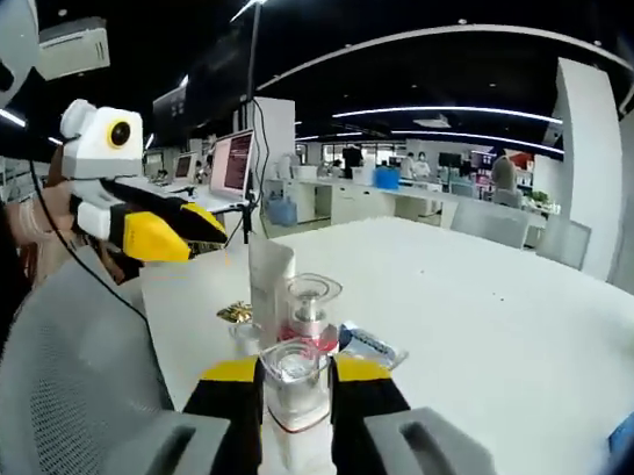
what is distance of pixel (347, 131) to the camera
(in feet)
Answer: approx. 18.4 feet
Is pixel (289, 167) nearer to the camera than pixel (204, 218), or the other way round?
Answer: pixel (204, 218)
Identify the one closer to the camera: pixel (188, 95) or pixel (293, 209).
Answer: pixel (188, 95)
